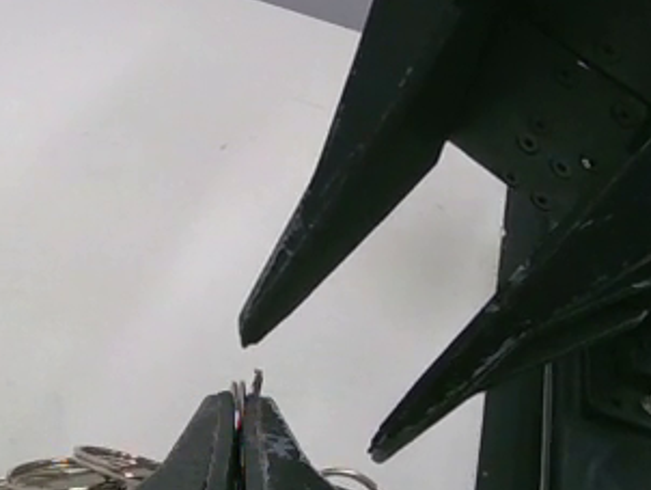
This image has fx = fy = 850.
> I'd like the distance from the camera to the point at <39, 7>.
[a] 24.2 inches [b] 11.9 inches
a
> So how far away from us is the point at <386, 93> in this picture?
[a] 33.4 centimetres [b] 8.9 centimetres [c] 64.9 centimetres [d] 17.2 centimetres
d
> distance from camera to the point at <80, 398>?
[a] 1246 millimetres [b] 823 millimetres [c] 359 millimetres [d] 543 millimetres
c
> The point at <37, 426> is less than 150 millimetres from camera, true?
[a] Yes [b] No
b
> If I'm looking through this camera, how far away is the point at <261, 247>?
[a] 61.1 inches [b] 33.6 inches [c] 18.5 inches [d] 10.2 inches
c
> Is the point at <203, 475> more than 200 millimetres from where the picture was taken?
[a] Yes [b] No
b
